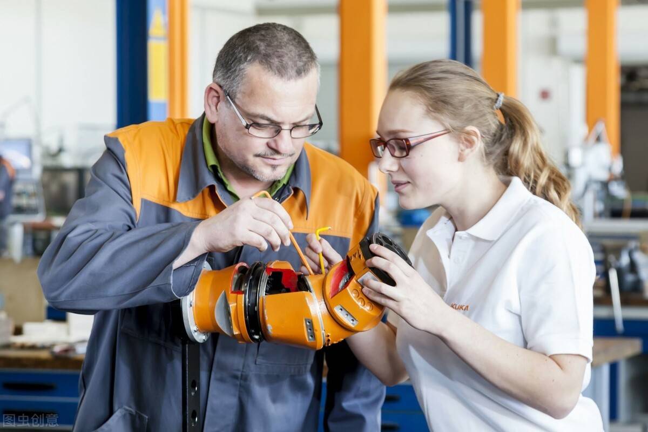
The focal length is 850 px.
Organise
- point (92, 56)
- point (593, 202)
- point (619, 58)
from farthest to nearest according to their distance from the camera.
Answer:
point (619, 58)
point (92, 56)
point (593, 202)

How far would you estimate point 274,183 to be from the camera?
1855 millimetres

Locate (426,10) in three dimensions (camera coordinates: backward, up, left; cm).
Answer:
(-1420, 342, -171)

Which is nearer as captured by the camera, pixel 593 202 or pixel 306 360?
pixel 306 360

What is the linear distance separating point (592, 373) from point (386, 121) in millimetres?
1829

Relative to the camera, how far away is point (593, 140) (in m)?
7.23

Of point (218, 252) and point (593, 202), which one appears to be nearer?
point (218, 252)

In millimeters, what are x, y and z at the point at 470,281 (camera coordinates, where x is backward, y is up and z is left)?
(-1655, -126, -283)

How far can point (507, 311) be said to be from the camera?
1.55m

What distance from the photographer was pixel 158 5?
14.0 feet

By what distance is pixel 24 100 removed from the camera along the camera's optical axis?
31.9 feet

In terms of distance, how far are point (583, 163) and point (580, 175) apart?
10 centimetres

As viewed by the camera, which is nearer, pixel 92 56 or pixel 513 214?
pixel 513 214

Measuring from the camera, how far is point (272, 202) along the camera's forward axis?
153cm

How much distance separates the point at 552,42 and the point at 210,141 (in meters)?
13.3

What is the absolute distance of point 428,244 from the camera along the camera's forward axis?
1.86 m

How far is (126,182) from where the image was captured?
1737 millimetres

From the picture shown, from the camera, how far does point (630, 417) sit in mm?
4461

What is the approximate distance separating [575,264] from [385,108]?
49 cm

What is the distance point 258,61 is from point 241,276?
451mm

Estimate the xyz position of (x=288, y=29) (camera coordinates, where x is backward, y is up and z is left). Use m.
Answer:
(-1.78, 0.39, 0.07)

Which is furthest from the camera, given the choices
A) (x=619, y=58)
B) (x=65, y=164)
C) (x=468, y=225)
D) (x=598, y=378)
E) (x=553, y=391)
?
(x=619, y=58)

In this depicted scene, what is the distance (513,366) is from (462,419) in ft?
0.71
